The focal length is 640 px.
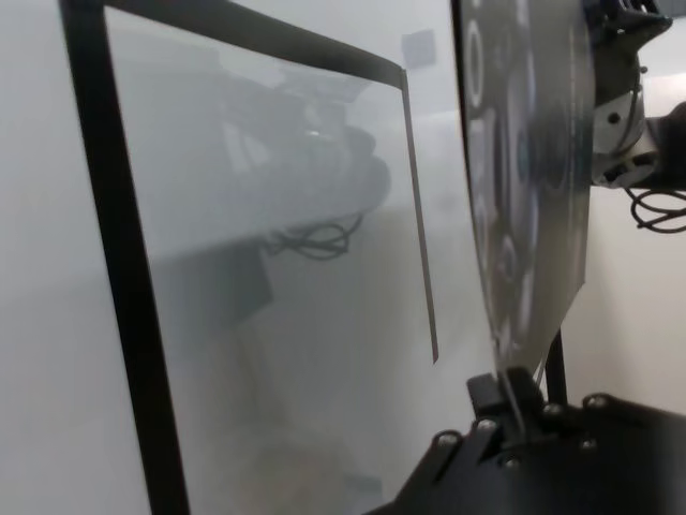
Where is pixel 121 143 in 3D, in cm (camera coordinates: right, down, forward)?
(-7.5, -4.1, 21.1)

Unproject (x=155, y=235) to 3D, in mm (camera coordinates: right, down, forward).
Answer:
(-68, -12, 224)

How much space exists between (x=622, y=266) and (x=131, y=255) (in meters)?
1.239

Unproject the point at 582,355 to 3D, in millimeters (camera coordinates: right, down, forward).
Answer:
(473, 176, 1323)

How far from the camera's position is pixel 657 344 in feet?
4.216

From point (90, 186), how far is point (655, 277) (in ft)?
4.198

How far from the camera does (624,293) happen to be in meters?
1.296

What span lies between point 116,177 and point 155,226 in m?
0.023

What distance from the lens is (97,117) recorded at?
202 mm

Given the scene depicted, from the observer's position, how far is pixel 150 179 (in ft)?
0.731

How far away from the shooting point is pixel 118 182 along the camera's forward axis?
0.688 ft

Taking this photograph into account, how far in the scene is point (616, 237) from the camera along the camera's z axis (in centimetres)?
129.5

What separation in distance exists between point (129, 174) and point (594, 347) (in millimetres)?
1252

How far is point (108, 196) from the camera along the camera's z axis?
0.676 feet

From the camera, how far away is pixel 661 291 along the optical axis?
4.216 feet

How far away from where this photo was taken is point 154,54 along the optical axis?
226 mm
